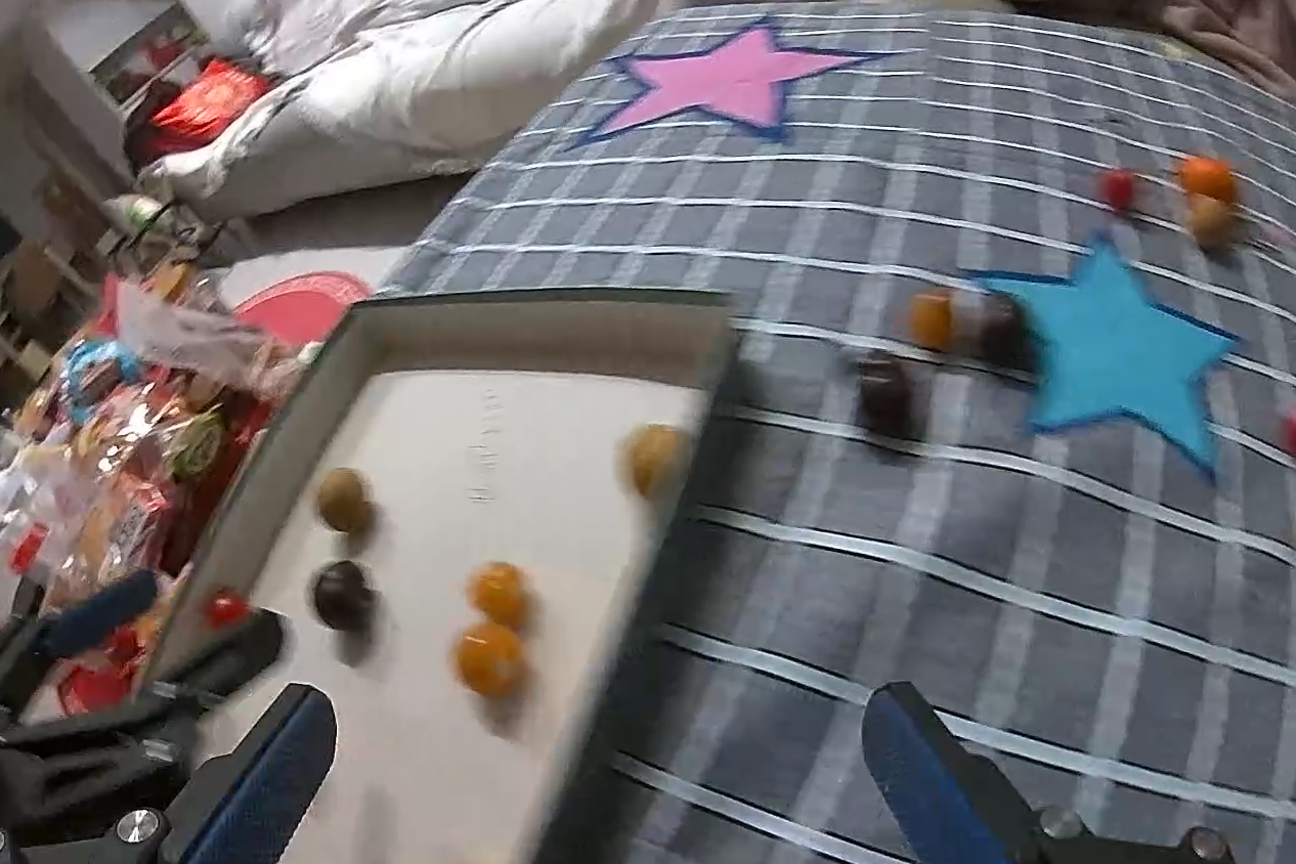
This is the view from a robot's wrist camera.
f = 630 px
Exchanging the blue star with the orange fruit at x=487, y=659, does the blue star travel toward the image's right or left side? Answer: Left.
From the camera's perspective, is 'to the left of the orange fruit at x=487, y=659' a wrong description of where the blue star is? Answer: Yes.
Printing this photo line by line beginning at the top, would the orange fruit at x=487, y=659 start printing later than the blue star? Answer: Yes.
